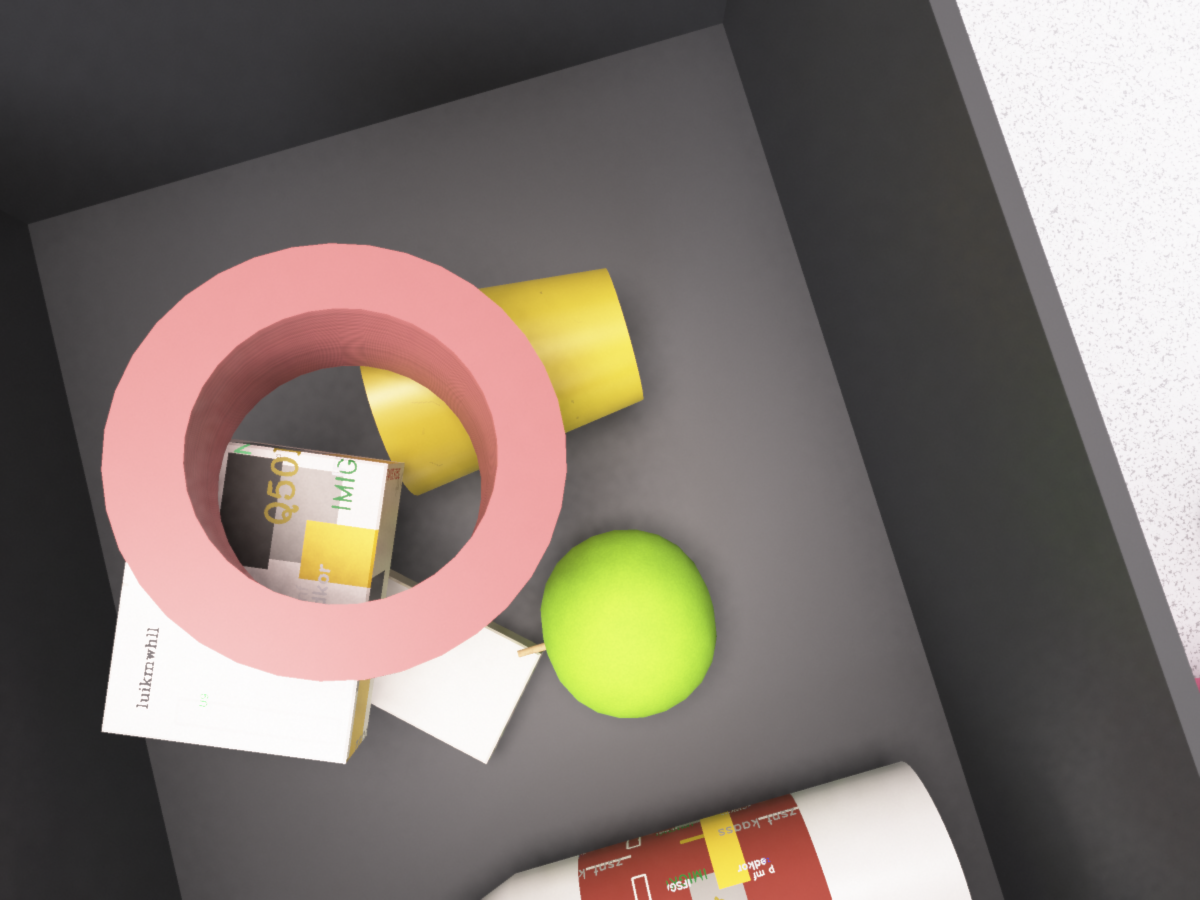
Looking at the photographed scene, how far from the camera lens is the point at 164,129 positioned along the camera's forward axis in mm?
343

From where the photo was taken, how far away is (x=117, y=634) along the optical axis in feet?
0.912

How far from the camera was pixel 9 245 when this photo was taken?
1.193 ft

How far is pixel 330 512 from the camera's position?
27.9 centimetres

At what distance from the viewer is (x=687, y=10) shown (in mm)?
365

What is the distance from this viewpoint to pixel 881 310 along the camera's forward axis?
29.2 cm

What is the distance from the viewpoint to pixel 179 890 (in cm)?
35.2

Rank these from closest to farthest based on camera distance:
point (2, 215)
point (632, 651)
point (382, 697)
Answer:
point (632, 651)
point (382, 697)
point (2, 215)

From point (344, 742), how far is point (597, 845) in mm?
118

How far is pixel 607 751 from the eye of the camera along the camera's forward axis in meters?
0.353

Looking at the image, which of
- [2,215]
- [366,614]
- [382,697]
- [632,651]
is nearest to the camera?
[366,614]

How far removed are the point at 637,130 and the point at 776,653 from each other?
0.688 feet

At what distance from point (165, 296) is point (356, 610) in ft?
0.687

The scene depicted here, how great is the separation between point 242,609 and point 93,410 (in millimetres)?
193

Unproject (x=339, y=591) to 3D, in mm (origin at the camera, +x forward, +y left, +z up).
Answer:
(279, 76, -41)

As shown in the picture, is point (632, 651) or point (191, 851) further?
point (191, 851)

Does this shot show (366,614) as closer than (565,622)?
Yes

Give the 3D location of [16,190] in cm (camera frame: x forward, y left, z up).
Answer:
(35.5, 21.7, 9.6)

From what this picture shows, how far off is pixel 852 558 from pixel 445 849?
0.608 feet

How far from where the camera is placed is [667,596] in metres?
0.301

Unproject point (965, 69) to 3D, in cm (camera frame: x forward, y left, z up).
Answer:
(20.3, -7.8, 8.1)

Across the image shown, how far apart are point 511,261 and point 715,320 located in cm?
8.3
